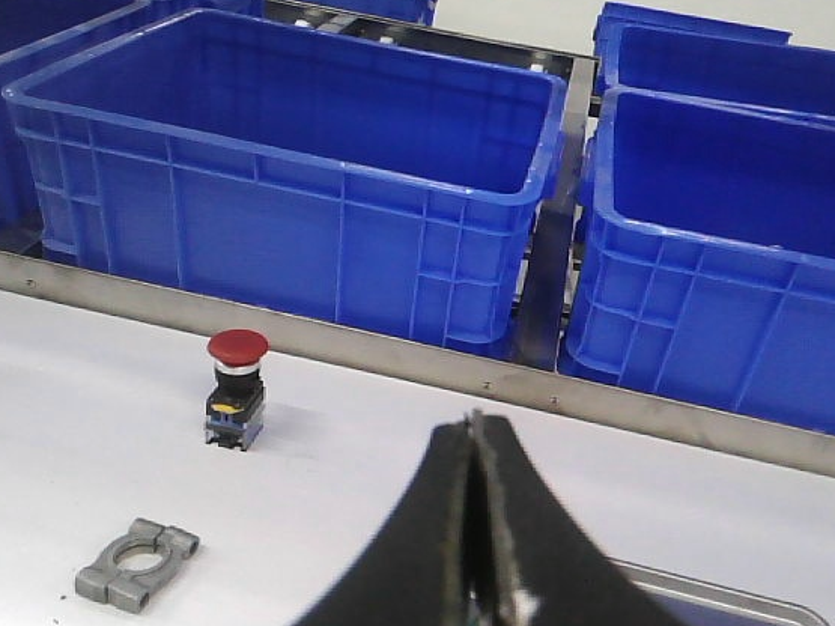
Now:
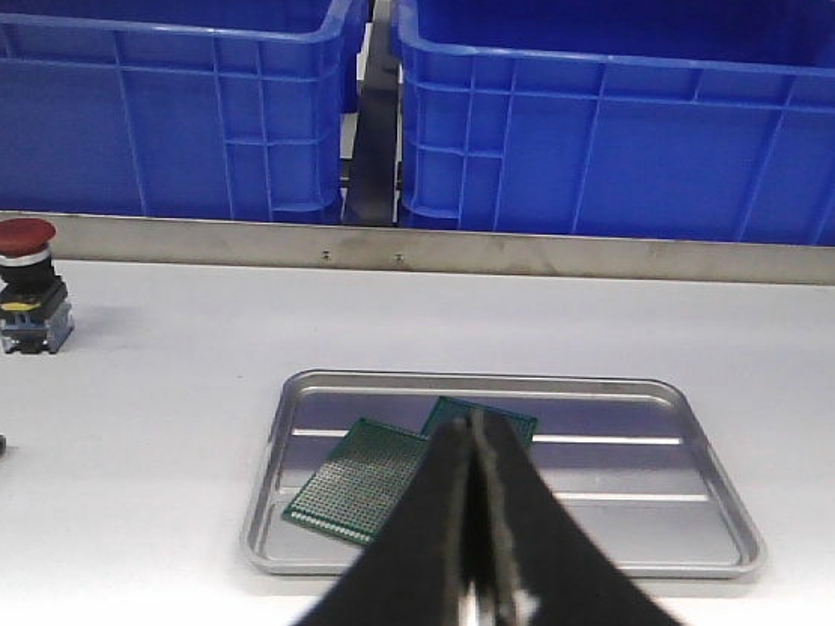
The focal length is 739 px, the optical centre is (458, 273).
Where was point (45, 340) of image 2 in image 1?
[240, 439]
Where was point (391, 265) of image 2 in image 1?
[546, 406]
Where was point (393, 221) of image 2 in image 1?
[555, 365]
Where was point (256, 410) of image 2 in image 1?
hidden
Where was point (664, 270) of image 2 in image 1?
[827, 465]
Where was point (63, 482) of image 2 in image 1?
[242, 594]
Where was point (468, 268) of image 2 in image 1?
[621, 423]
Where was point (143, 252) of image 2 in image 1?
[327, 353]
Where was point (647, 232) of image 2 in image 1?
[814, 423]
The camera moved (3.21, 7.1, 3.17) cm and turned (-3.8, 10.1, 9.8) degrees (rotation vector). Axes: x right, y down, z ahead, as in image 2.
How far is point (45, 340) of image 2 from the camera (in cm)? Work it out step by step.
Match in image 1: (240, 439)
Lens distortion: small
Corrected for the turn = (240, 439) rotated by (3.8, -10.1, -9.8) degrees = (124, 445)
Parallax in y = 445 - 340 = 105 px
Pixels from centre = 445 - 273 = 172 px
Depth = (focal length * move down - pixels from centre * move ahead) / parallax = (739 * 7.1 - 172 * 3.17) / 105 = (5246.9 - 545.24) / 105 = 4701.66 / 105 = 44.8 cm
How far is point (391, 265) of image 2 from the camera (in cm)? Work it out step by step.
Match in image 1: (546, 406)
Lens distortion: small
Corrected for the turn = (546, 406) rotated by (3.8, -10.1, -9.8) degrees = (432, 350)
Parallax in y = 350 - 265 = 85 px
Pixels from centre = 350 - 273 = 77 px
Depth = (focal length * move down - pixels from centre * move ahead) / parallax = (739 * 7.1 - 77 * 3.17) / 85 = (5246.9 - 244.09) / 85 = 5002.81 / 85 = 58.9 cm
